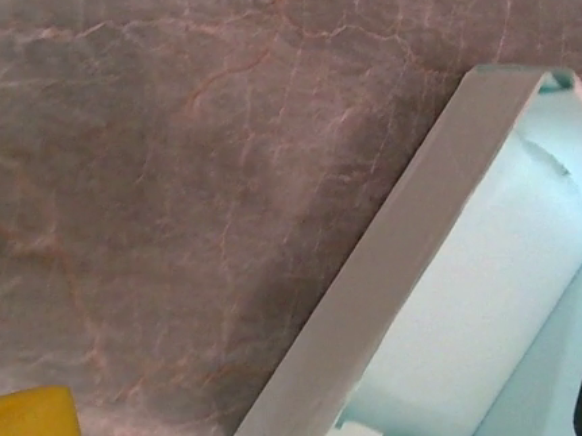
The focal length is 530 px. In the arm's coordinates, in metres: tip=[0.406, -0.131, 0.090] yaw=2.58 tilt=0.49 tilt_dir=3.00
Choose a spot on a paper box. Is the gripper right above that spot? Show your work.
Paper box: pixel (532, 254)
Spot straight below the gripper: (216, 262)
Offset right in the picture ≈ 0.124 m
Offset up in the picture ≈ -0.019 m
Picture right, in the arm's axes = (cos(yaw), sin(yaw)) = (cos(2.58), sin(2.58)) = (-0.846, 0.533)
Picture up, in the arm's axes = (-sin(yaw), cos(yaw)) = (-0.533, -0.846)
Move = offset right * picture right + offset up * picture up = 0.124 * (-0.846, 0.533) + (-0.019) * (-0.533, -0.846) = (-0.095, 0.082) m
Goal = tip + move = (0.406, -0.131) + (-0.095, 0.082) = (0.311, -0.049) m
Length of the move = sqrt((-0.095)^2 + 0.082^2) = 0.125 m
Lined up (within 0.02 m)? 0.125 >= 0.02, so no
